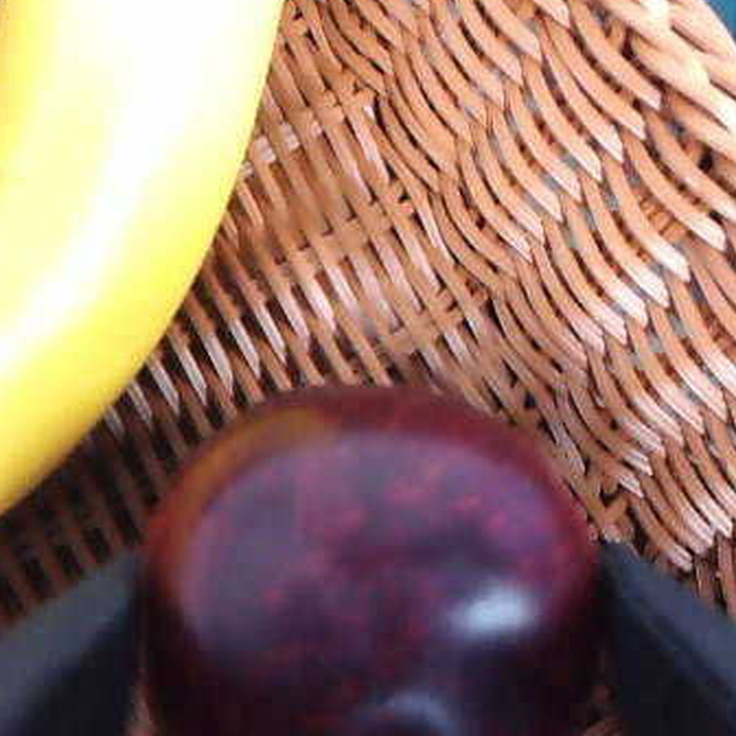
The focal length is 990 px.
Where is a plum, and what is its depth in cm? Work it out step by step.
Location: (371, 610)
Edges: (145, 617), (594, 617)
Apparent span = 594 - 145 = 449 px
True span ≈ 4.9 cm
Distance from the camera = focal length * true span / apparent span = 990 * 4.9 / 449 = 10.8 cm
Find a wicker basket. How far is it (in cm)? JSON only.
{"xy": [686, 314], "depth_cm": 15.0}
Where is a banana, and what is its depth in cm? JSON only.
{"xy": [31, 246], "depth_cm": 13.7}
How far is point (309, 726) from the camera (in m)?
0.098
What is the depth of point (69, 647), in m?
0.098
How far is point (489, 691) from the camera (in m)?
0.100
